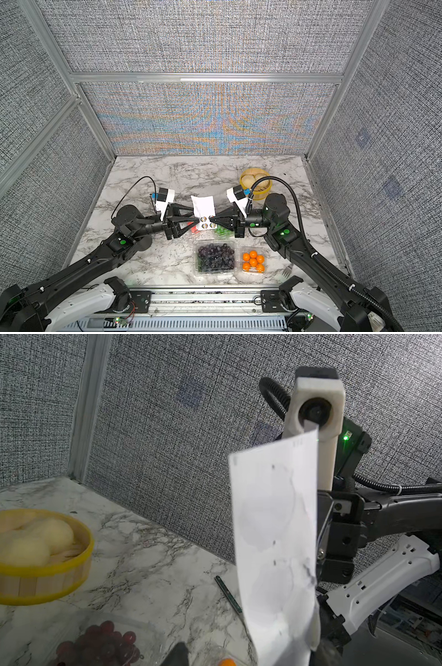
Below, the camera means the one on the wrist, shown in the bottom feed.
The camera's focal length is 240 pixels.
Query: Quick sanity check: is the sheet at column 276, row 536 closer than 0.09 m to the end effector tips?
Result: yes
